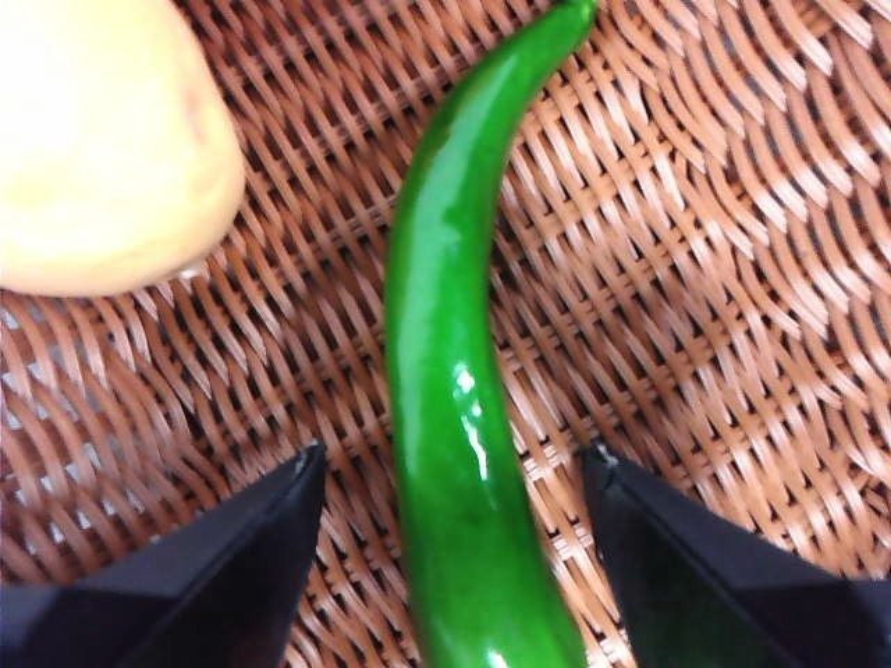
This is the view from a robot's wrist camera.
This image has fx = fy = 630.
Q: Which way, right or left in the image, would the glossy green pepper @ [451, 375] be shoved if the pale yellow rounded vegetable @ [106, 146] were pushed straight into it?
[A] right
[B] left
A: A
Q: Which side of the pale yellow rounded vegetable @ [106, 146], right or left from the camera's view, is farther from the glossy green pepper @ [451, 375] for a hand to reach in?
[A] left
[B] right
A: A
